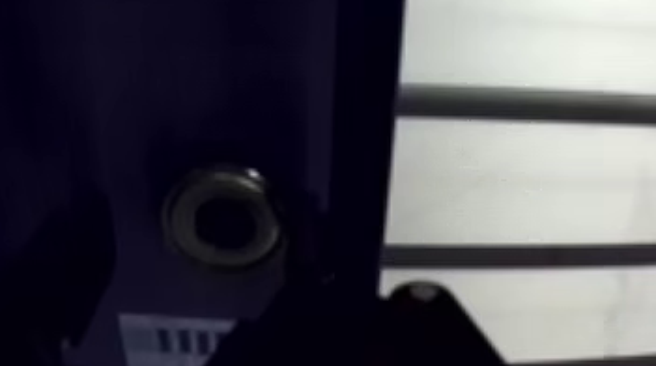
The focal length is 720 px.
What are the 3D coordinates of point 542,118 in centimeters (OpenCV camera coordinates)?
(5.8, -1.7, 18.8)

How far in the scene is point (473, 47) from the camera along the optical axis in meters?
0.17

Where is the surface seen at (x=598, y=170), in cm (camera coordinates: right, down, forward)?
(7.7, -0.3, 19.4)

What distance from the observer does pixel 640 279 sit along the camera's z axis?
216mm

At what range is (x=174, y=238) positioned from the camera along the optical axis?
18.5 centimetres

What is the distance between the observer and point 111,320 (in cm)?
21.2

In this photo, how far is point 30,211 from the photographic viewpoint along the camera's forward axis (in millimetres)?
194

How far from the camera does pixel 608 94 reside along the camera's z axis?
0.610ft

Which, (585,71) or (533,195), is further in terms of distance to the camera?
(533,195)

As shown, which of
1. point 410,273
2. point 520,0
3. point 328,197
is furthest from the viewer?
point 410,273

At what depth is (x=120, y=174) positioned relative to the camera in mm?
186

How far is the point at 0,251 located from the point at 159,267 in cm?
5.1

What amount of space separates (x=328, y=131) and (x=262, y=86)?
20 millimetres

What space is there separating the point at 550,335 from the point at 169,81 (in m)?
0.15

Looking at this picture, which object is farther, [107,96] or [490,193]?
[490,193]

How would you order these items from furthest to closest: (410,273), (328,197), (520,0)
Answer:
(410,273) → (328,197) → (520,0)

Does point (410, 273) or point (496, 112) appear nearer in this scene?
point (496, 112)

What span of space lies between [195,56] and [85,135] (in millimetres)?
38

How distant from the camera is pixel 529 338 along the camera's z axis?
22.7 centimetres

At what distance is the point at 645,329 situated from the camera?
22.7cm

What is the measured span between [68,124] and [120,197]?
0.081 ft

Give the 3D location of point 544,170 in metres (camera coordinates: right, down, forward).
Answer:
(0.060, -0.003, 0.194)

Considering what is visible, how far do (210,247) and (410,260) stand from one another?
62 mm
